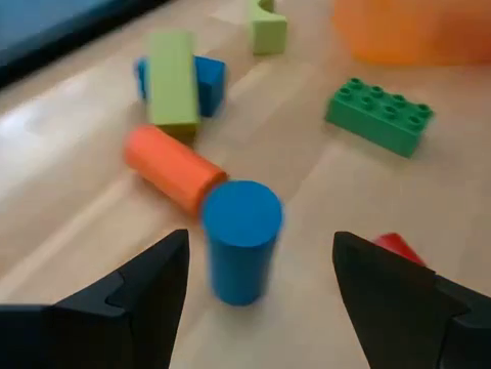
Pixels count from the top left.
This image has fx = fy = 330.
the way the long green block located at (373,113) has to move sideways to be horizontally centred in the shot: left.
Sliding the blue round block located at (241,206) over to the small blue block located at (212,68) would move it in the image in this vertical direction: up.
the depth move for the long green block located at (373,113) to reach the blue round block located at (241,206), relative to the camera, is closer
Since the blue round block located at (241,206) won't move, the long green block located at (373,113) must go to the left in the image to meet it.
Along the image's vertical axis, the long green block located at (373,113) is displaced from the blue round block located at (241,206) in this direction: up.
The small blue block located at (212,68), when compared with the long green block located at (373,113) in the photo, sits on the left.
